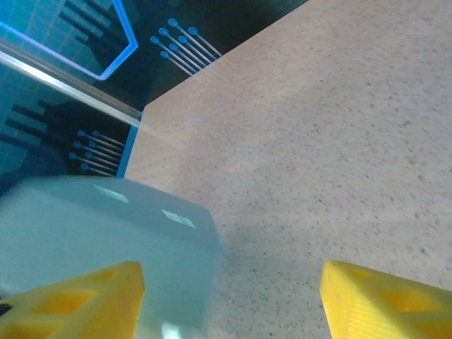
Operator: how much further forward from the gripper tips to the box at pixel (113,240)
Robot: 3.0 cm
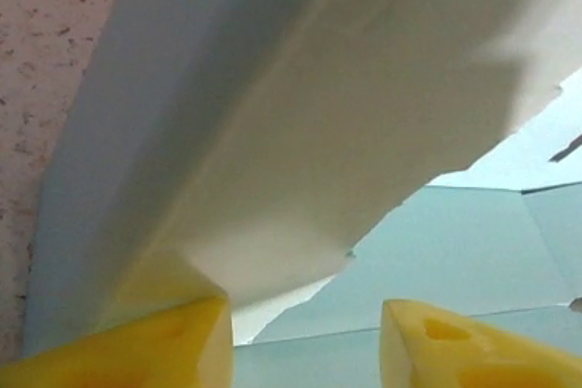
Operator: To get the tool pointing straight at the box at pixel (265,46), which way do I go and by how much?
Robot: left 0.4 cm and up 5.3 cm
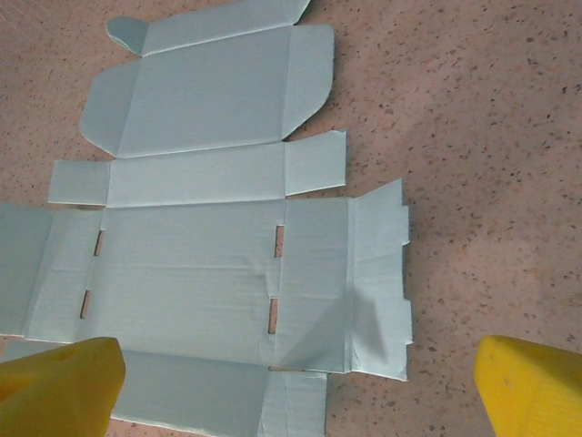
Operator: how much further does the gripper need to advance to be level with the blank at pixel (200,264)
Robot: 13.0 cm
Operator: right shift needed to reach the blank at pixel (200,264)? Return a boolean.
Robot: false
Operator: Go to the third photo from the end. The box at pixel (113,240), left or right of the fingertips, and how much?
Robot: left 5.3 cm
